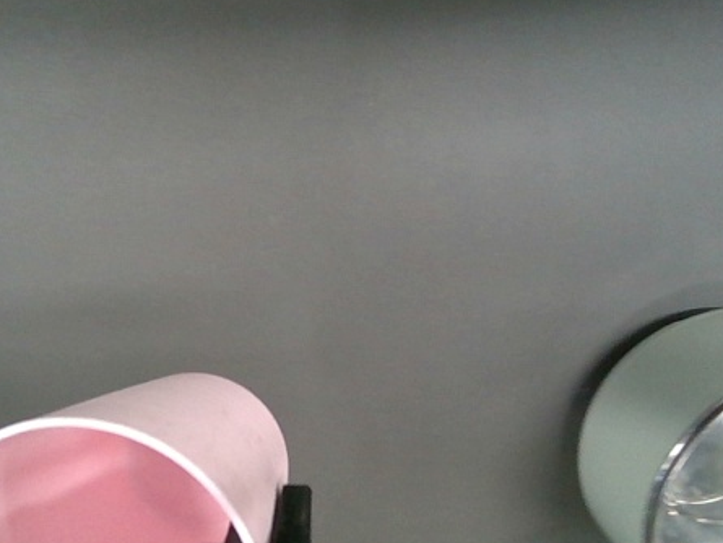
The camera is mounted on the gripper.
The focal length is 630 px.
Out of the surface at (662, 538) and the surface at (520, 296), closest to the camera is the surface at (662, 538).
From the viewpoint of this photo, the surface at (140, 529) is 19 cm away.
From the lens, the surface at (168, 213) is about 50 cm away.
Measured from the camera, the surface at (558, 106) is 51 cm away.
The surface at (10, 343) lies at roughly 51 cm from the camera.
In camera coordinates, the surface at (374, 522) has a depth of 57 cm.
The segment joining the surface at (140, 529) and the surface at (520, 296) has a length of 41 cm.
